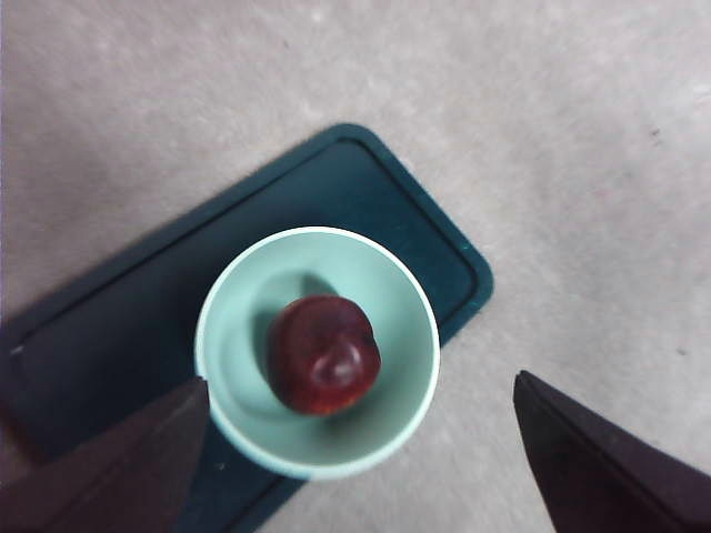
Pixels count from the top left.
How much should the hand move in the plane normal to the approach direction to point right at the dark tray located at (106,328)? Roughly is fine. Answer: 14 cm left, then 6 cm down
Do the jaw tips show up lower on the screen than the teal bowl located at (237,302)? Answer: yes
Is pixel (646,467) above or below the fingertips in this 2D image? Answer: below
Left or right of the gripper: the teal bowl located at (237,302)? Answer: left
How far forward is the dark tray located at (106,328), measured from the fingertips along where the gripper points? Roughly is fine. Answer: 14 cm
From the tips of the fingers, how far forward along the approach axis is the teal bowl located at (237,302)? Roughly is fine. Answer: 14 cm
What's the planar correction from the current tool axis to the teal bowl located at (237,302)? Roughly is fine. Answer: 7 cm left, then 4 cm down
